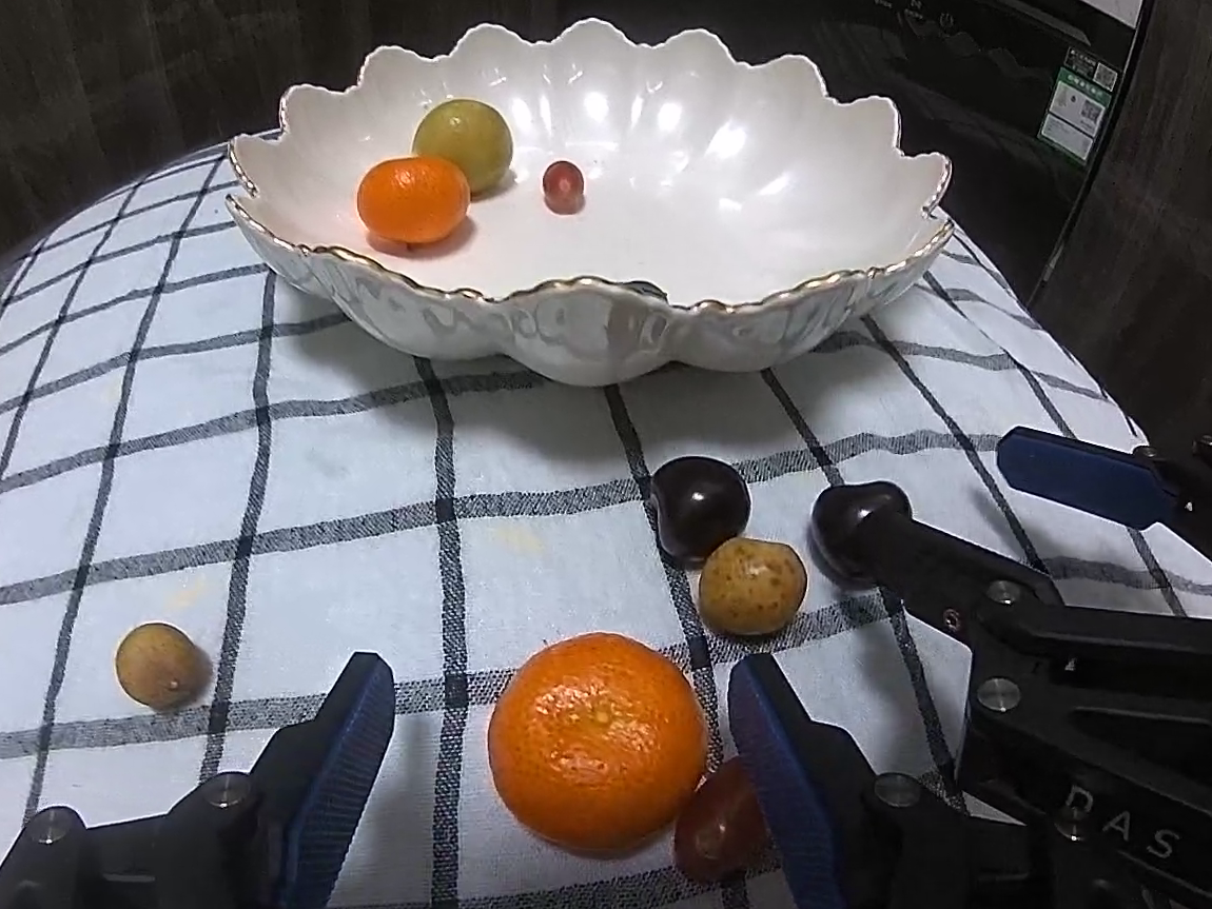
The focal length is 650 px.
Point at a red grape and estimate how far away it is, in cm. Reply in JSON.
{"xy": [564, 185], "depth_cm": 26.6}
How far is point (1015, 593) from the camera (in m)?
0.09
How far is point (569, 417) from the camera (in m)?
0.21
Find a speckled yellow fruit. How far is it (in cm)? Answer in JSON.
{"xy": [754, 584], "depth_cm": 14.7}
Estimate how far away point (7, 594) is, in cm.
15.7
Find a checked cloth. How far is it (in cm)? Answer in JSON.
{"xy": [316, 478], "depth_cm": 19.0}
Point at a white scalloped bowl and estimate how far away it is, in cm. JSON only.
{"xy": [590, 299], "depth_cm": 13.8}
